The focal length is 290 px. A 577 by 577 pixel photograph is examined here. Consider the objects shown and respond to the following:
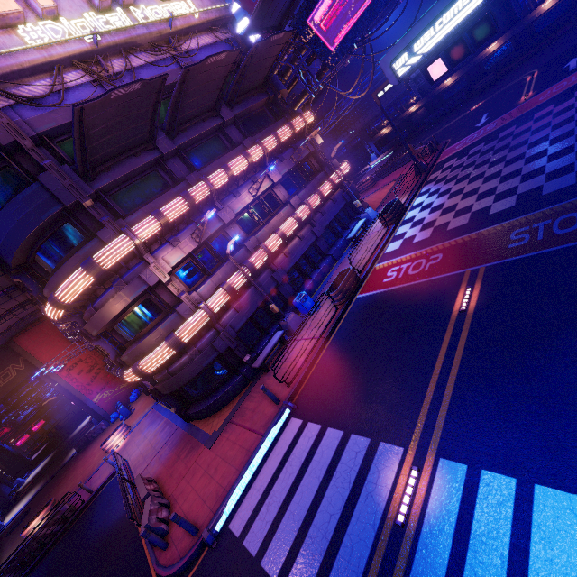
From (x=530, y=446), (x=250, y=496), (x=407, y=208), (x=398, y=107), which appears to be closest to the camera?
(x=530, y=446)

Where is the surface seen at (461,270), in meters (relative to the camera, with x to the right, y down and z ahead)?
(6.49, -0.66, 10.85)

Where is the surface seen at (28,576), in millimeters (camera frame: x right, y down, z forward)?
(-14453, 16006, 16031)

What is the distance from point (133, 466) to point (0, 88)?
64.4 feet

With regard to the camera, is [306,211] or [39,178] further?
[306,211]

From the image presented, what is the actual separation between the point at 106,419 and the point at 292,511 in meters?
30.8

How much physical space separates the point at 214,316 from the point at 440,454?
1079cm

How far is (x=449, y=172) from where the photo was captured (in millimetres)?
19906

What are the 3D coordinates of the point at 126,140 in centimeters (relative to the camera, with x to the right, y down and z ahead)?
(-751, -688, 1339)

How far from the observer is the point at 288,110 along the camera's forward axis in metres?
21.0

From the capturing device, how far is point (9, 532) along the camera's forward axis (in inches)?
969

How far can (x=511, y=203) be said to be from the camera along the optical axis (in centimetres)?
1201

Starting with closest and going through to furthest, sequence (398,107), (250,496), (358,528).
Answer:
(358,528)
(250,496)
(398,107)

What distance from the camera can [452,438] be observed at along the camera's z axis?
650 cm

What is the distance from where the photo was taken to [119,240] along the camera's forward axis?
12.5 metres

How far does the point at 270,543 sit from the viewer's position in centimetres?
756

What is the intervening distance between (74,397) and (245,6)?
206 ft

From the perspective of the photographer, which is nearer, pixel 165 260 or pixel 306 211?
pixel 165 260

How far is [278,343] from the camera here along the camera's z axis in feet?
55.0

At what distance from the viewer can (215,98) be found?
655 inches

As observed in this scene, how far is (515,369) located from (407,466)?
3394 mm

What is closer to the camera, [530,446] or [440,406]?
[530,446]

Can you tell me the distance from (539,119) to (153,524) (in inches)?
1068
